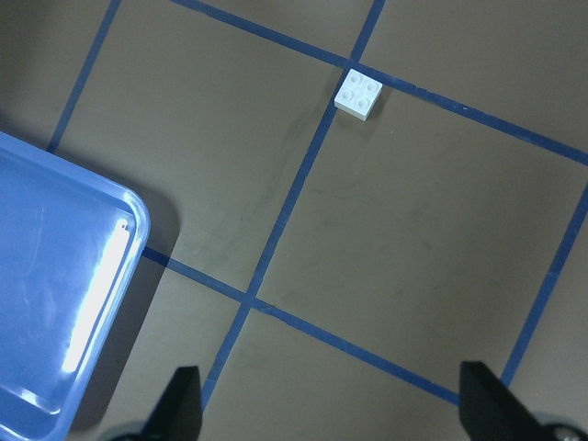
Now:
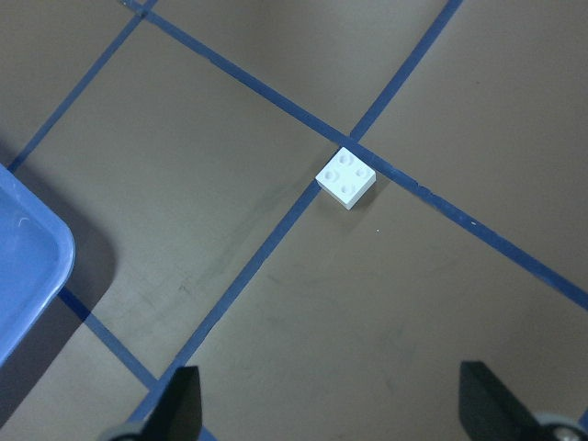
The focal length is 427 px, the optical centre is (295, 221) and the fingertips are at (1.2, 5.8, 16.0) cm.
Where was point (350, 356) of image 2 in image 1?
[392, 233]
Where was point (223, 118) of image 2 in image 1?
[235, 66]
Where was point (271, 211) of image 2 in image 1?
[300, 138]
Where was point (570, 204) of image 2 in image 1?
[534, 76]
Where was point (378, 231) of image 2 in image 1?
[392, 132]
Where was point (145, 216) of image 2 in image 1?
[192, 167]
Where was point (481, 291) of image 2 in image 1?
[481, 159]
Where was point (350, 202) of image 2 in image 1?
[367, 114]
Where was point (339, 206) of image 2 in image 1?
[356, 120]
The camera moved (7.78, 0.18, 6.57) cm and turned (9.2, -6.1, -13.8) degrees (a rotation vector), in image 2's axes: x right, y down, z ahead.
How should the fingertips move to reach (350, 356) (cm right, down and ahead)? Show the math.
In image 1: (392, 233)
Lens distortion: small
With the camera's turn undone = (392, 233) rotated by (-9.2, 6.1, 13.8) degrees = (429, 333)
Shift in x = 429 - 350 = 79 px
Pixels from centre = 429 - 295 = 134 px
Depth = (focal length × move right - pixels from centre × move ahead) / shift = (427 × 7.78 - 134 × 6.57) / 79 = (3322.06 - 880.38) / 79 = 2441.68 / 79 = 30.9 cm
Right of the camera = (x - centre x) × depth / focal length = (350 - 295) × 30.9 / 427 = 4.0 cm
Down from the camera = (y - centre y) × depth / focal length = (356 - 221) × 30.9 / 427 = 9.8 cm
From the fingertips = (right, down, depth) - fingertips = (4.0, 9.8, 30.9) - (1.2, 5.8, 16.0) = (2.8, 4.0, 14.9) cm
Would the fingertips close on that exact spot? no
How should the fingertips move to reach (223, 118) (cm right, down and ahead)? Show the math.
In image 1: (235, 66)
Lens distortion: small
With the camera's turn undone = (235, 66) rotated by (-9.2, 6.1, 13.8) degrees = (311, 136)
Shift in x = 311 - 223 = 88 px
Pixels from centre = 311 - 295 = 16 px
Depth = (focal length × move right - pixels from centre × move ahead) / shift = (427 × 7.78 - 16 × 6.57) / 88 = (3322.06 - 105.12) / 88 = 3216.94 / 88 = 36.6 cm
Right of the camera = (x - centre x) × depth / focal length = (223 - 295) × 36.6 / 427 = -6.2 cm
Down from the camera = (y - centre y) × depth / focal length = (118 - 221) × 36.6 / 427 = -8.8 cm
From the fingertips = (right, down, depth) - fingertips = (-6.2, -8.8, 36.6) - (1.2, 5.8, 16.0) = (-7.4, -14.6, 20.6) cm
Would the fingertips close on that exact spot? no
